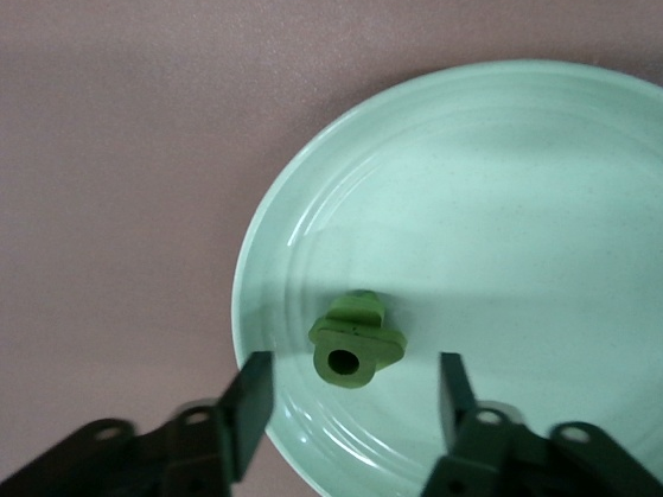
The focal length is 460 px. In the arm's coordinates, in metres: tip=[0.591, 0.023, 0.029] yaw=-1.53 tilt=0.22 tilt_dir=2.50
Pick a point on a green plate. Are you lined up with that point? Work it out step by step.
Green plate: pixel (549, 218)
Where the gripper would land: (359, 376)
Gap right in the image ~ 0.068 m
Gap up in the image ~ 0.058 m
Image right, in the arm's axes = (cos(yaw), sin(yaw)) = (cos(-1.53), sin(-1.53)) = (0.041, -0.999)
Image up, in the arm's axes = (-sin(yaw), cos(yaw)) = (0.999, 0.041)
Move = gap right * image right + gap up * image up = 0.068 * (0.041, -0.999) + 0.058 * (0.999, 0.041) = (0.061, -0.066) m
New position = tip + move = (0.591, 0.023) + (0.061, -0.066) = (0.652, -0.043) m
Distance to move = sqrt(0.061**2 + (-0.066)**2) = 0.090 m
Lined up (within 0.02 m)? 0.090 >= 0.02, so no
